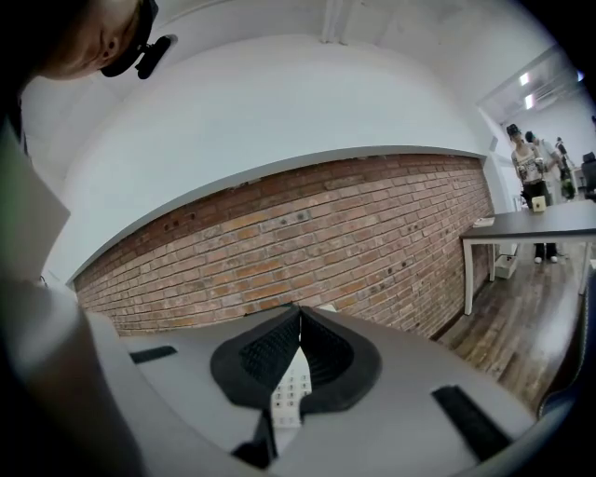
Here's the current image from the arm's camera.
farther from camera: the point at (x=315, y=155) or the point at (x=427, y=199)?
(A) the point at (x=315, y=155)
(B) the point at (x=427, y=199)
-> (B)
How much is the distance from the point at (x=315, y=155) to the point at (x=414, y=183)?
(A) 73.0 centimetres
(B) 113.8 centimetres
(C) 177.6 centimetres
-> (A)
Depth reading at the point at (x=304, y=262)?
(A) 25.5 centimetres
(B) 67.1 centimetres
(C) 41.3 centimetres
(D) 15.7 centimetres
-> (B)
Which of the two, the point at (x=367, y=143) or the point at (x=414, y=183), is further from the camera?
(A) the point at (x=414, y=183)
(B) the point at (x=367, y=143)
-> (A)
